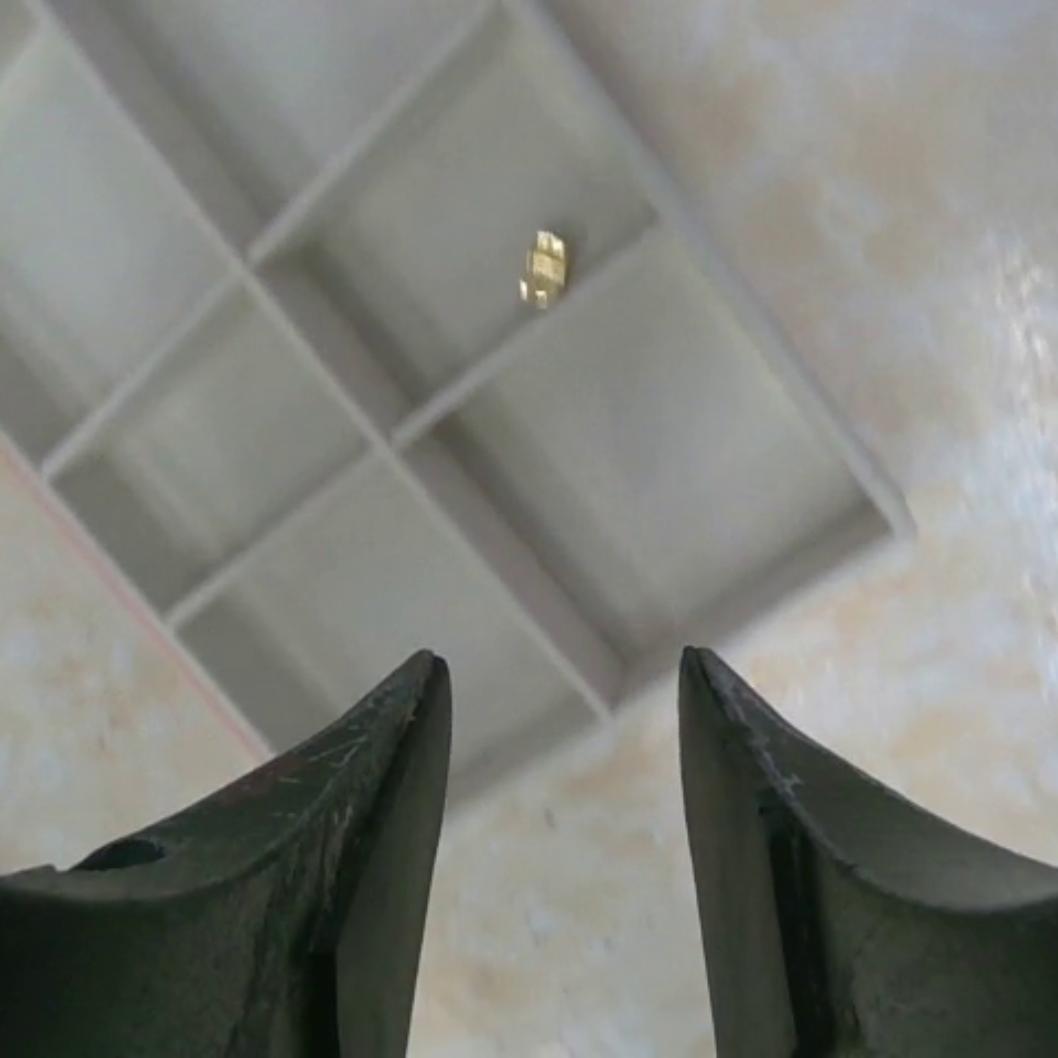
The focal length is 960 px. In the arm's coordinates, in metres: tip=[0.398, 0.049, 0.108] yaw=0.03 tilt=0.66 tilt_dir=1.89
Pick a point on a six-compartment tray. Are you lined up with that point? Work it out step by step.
Six-compartment tray: at (358, 461)
Going straight down, the gripper lands at: (651, 532)
Error right in the image: about -0.071 m
Error up in the image: about 0.017 m
Image right, in the arm's axes = (cos(yaw), sin(yaw)) = (cos(0.03), sin(0.03)) = (1.000, 0.030)
Image up, in the arm's axes = (-sin(yaw), cos(yaw)) = (-0.030, 1.000)
Move = error right * image right + error up * image up = -0.071 * (1.000, 0.030) + 0.017 * (-0.030, 1.000) = (-0.072, 0.015) m
Target = tip + move = (0.398, 0.049) + (-0.072, 0.015) = (0.326, 0.064) m
Length of the move = sqrt((-0.072)^2 + 0.015^2) = 0.074 m
Lined up (within 0.02 m)? 0.074 >= 0.02, so no
